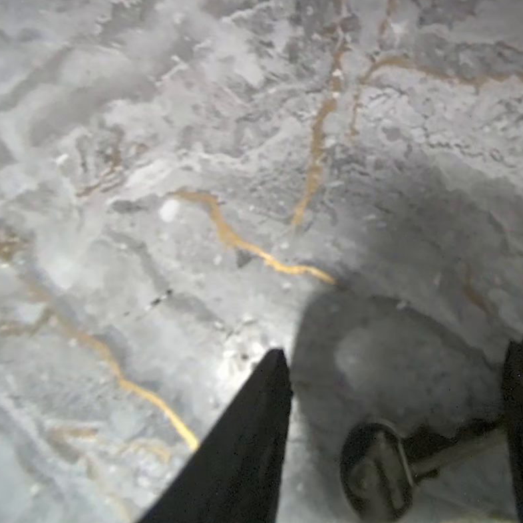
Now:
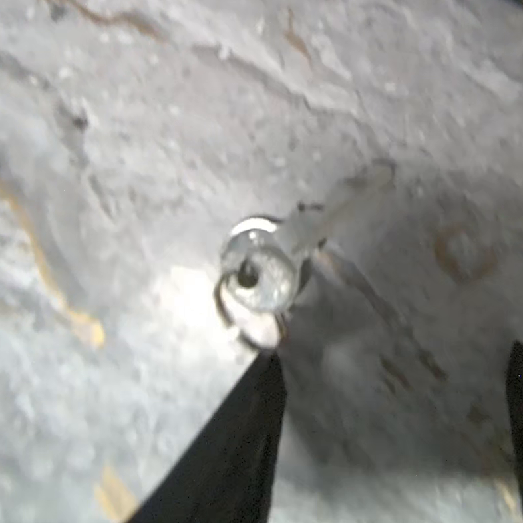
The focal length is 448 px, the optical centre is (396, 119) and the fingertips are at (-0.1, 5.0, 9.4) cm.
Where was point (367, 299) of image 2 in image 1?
out of view
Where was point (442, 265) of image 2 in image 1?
out of view
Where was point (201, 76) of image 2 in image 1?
[380, 327]
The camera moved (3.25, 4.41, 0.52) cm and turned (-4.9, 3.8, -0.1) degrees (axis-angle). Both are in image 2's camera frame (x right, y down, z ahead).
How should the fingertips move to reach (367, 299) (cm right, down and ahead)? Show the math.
In image 1: out of view, so can't triangulate
Estimated depth ≈ 9.9 cm
Right of the camera ≈ -0.6 cm
Down from the camera ≈ 3.7 cm
Offset = (right, down, depth) − fingertips = (-0.6, 3.7, 9.9) − (-0.1, 5.0, 9.4) = (-0.5, -1.3, 0.5) cm
Is that point where the fingertips would close? maybe
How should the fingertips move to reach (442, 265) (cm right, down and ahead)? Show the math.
In image 1: out of view, so can't triangulate
Estimated depth ≈ 9.8 cm
Right of the camera ≈ 1.0 cm
Down from the camera ≈ 3.0 cm
Offset = (right, down, depth) − fingertips = (1.0, 3.0, 9.8) − (-0.1, 5.0, 9.4) = (1.1, -2.0, 0.4) cm
Is that point where the fingertips would close? maybe
